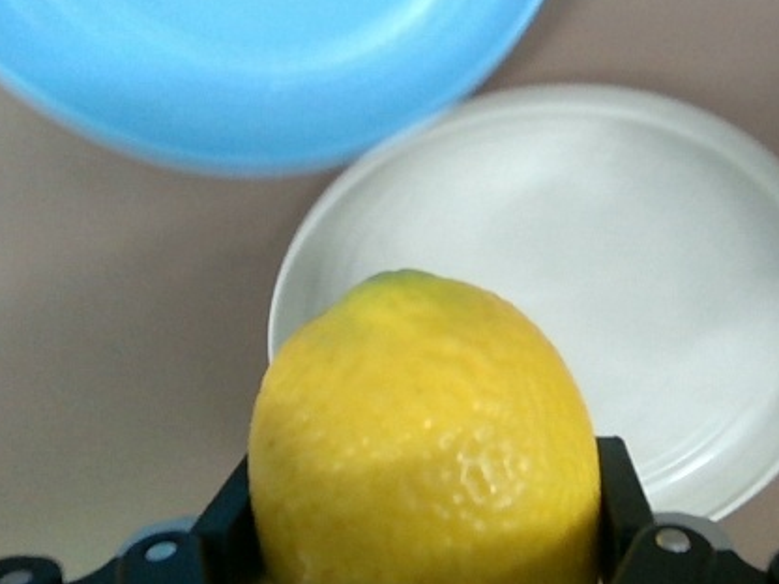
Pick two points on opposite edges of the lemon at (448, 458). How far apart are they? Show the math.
Actual span: about 6.1 cm
Endpoints: (249, 458), (596, 458)
Span in pixels = 596 - 249 = 347 px
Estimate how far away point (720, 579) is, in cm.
10.5
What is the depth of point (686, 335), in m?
0.28
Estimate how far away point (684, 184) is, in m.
0.25
